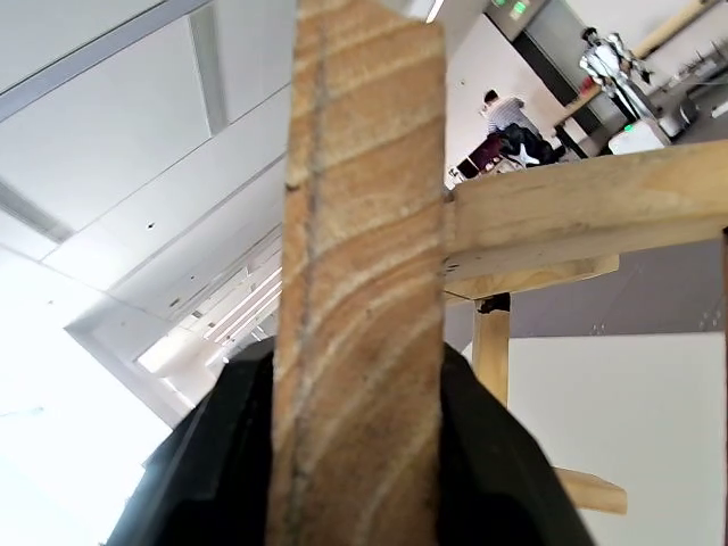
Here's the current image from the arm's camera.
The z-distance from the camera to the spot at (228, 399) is 6.5cm.
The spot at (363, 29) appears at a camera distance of 6.9cm.
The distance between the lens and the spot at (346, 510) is 6.5cm.
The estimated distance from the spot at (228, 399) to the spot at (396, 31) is 8.0cm.
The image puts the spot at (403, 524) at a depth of 6.5cm.
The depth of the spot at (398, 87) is 7.0cm.
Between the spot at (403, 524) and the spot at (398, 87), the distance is 8.5cm.
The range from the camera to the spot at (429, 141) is 6.8cm.
